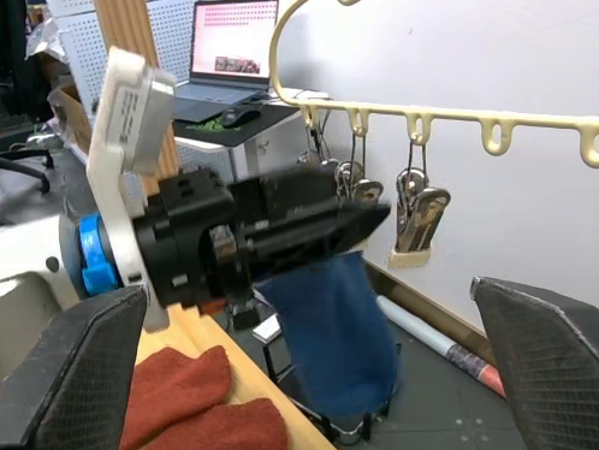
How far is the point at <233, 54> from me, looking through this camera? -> 53.3 inches
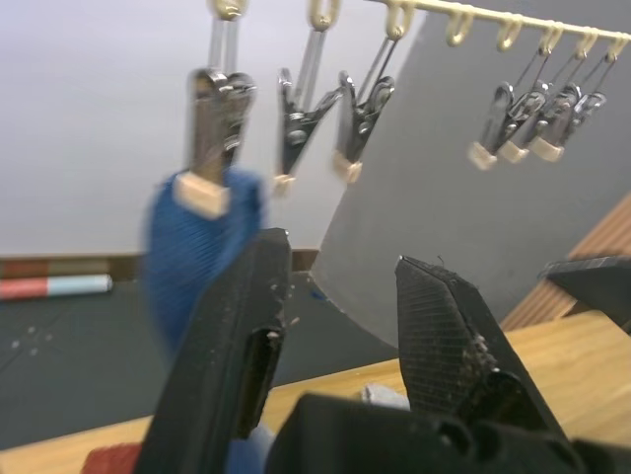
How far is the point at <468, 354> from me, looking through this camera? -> 2.6 inches
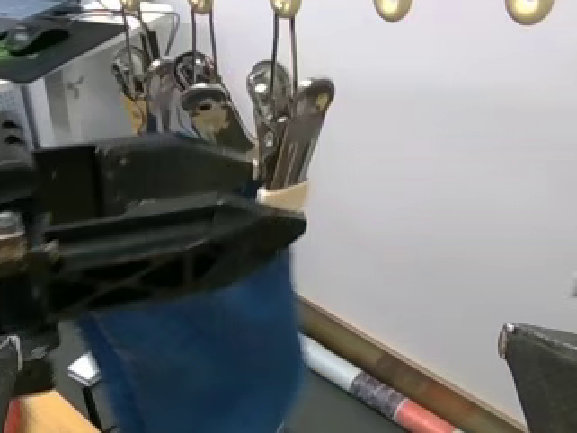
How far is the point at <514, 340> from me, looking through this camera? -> 4.3 inches
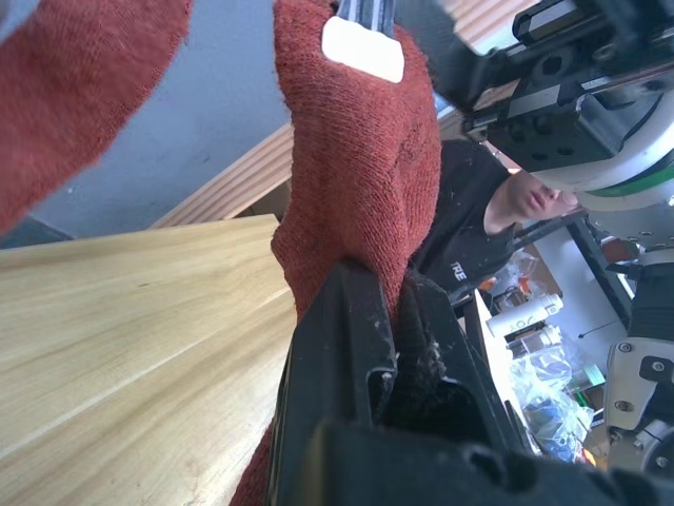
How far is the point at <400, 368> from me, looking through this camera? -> 2.7 inches
